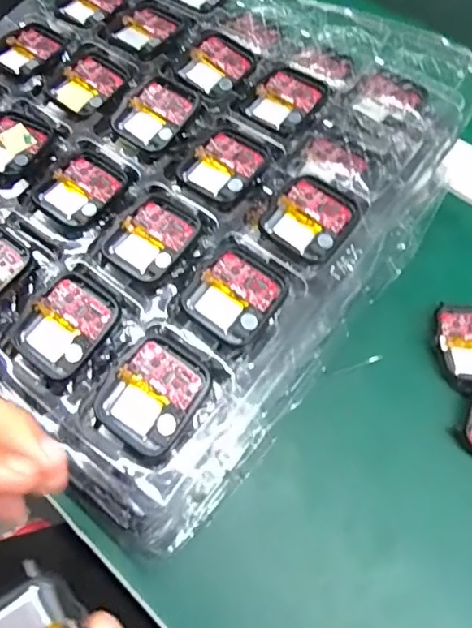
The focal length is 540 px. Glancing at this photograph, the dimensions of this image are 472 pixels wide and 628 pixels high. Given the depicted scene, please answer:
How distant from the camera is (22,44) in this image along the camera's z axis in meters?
0.30

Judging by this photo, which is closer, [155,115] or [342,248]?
[342,248]

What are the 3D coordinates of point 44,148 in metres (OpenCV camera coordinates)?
(-0.104, -0.091, 0.273)

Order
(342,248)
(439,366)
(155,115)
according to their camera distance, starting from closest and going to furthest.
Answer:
(342,248) < (155,115) < (439,366)

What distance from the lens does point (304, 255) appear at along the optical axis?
256 millimetres

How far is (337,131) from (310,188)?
50 millimetres

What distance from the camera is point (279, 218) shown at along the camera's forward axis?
26.2cm

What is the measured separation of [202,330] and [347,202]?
0.315 feet

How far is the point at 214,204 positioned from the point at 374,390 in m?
0.14

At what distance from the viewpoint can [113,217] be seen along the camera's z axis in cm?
25.8

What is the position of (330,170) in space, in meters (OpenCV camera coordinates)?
(0.049, -0.079, 0.285)

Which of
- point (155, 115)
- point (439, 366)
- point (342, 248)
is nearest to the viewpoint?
point (342, 248)

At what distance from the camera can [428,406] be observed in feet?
1.02

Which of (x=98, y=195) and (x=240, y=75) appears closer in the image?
(x=98, y=195)

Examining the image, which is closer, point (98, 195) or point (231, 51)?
point (98, 195)

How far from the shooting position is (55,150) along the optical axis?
271 millimetres

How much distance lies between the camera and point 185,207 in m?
0.26

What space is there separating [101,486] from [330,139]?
8.22 inches

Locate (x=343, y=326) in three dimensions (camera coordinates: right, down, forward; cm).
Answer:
(5.7, 0.3, 30.6)

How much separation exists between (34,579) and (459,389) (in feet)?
0.76

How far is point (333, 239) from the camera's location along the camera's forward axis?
0.847 feet

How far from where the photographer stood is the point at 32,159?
0.879 ft

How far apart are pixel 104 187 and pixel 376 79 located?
0.558ft
